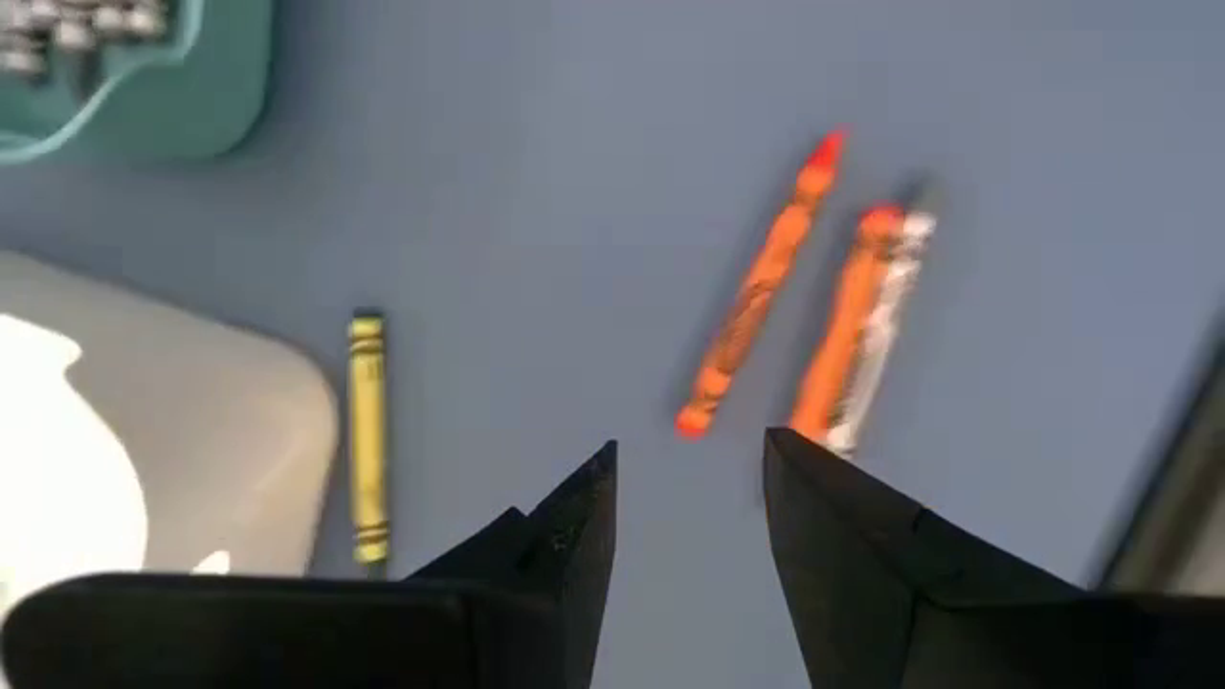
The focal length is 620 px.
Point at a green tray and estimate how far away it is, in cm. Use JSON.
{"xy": [173, 108], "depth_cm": 14.8}
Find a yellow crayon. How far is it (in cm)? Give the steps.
Position in the image: (368, 379)
Endpoints: (365, 312), (370, 565)
Size in the image = √((370 - 365)² + (565 - 312)²) = 253 px
Actual size ≈ 8.2 cm
Distance = focal length · actual size / size in the image = 620 · 8.2 / 253 = 20.1 cm
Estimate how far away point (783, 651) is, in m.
0.200
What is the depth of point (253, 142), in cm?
18.4
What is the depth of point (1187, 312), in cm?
17.5
